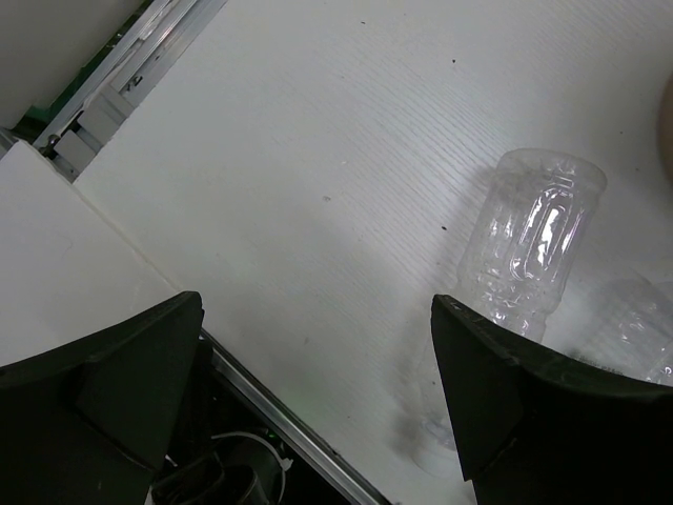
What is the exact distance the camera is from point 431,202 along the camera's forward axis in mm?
296

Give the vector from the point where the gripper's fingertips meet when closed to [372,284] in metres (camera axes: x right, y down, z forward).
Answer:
(0.037, 0.004, 0.151)

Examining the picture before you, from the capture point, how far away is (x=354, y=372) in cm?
30.3

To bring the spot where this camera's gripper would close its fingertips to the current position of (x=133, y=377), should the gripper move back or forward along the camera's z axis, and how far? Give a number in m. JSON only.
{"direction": "back", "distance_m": 0.051}

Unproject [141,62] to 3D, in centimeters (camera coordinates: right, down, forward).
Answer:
(-15.1, -15.6, 33.0)

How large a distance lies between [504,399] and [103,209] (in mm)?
318

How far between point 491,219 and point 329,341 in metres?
0.140

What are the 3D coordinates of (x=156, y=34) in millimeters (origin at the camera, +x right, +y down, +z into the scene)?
(-141, -182, 334)

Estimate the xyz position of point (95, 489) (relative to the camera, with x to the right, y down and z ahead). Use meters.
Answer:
(-0.049, 0.049, 0.085)

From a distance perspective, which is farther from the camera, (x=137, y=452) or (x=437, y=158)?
(x=437, y=158)

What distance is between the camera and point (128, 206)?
31.4cm

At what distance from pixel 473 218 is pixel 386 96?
108mm

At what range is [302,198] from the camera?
303 mm

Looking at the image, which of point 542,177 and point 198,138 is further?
point 198,138

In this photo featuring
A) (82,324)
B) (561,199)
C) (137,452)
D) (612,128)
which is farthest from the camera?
(82,324)

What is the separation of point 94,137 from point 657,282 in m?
0.439

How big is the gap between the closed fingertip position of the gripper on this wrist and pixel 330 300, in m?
0.154

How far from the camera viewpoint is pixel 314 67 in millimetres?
301

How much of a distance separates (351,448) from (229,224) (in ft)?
0.620

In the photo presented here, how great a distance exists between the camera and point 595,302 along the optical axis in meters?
0.289

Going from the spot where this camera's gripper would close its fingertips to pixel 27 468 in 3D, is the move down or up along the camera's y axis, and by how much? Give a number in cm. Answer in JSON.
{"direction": "down", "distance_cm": 1.8}

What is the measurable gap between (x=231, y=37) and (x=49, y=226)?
0.199 m

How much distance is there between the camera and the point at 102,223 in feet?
1.015

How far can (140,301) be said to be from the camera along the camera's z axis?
1.008ft

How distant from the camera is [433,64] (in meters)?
0.294

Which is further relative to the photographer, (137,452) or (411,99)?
(411,99)

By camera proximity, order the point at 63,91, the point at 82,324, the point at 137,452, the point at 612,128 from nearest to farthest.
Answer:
the point at 137,452, the point at 612,128, the point at 82,324, the point at 63,91
